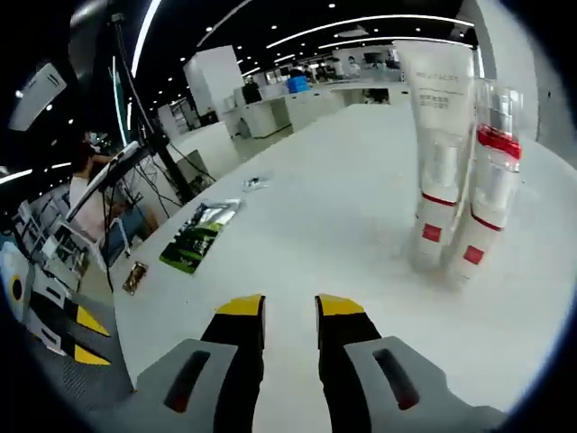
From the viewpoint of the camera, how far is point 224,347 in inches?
2.21

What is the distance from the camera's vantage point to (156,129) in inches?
17.89

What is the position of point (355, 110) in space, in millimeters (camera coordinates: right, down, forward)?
(280, -436, 696)

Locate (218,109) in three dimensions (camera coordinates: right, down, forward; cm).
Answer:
(-166.4, -241.0, 376.9)

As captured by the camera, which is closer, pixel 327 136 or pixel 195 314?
pixel 195 314

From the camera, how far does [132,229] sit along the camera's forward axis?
1.063 m

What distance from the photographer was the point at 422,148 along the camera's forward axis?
0.354 ft

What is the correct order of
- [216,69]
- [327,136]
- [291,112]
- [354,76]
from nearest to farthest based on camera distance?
[327,136] < [291,112] < [216,69] < [354,76]

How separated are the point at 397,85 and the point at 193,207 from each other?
266.7 centimetres

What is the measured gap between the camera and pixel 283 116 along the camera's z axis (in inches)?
142.26

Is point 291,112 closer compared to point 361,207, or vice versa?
point 361,207

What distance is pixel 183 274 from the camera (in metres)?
0.227

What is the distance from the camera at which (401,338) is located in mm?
107

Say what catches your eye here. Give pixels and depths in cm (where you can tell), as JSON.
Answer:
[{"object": "white table", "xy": [343, 207], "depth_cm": 24.8}, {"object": "green packet", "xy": [195, 236], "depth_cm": 28.5}, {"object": "tall skincare bottles", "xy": [490, 191]}]

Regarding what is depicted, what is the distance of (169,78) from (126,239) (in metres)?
5.422

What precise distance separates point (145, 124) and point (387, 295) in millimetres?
696

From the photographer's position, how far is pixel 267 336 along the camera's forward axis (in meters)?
0.142

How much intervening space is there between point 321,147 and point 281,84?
3162 millimetres
